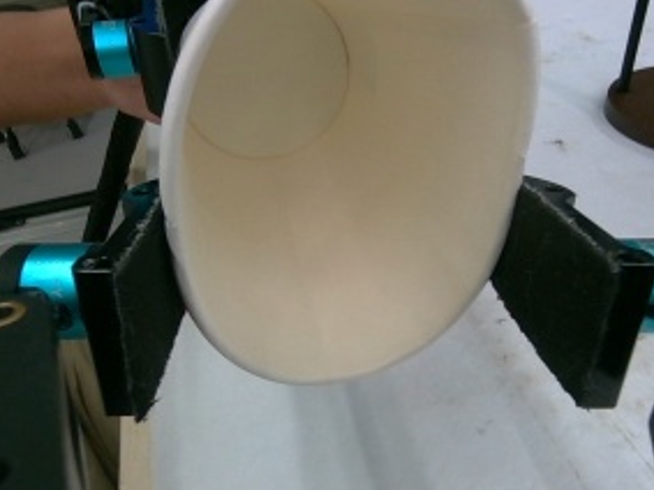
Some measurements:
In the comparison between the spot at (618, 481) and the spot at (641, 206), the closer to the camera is the spot at (618, 481).
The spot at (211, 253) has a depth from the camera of 0.100 m.
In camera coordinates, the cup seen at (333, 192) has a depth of 0.149 m.
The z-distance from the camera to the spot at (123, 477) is 0.183 m.
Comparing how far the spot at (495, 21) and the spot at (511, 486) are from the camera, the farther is the spot at (511, 486).
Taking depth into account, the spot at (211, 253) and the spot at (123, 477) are 0.130 m apart.
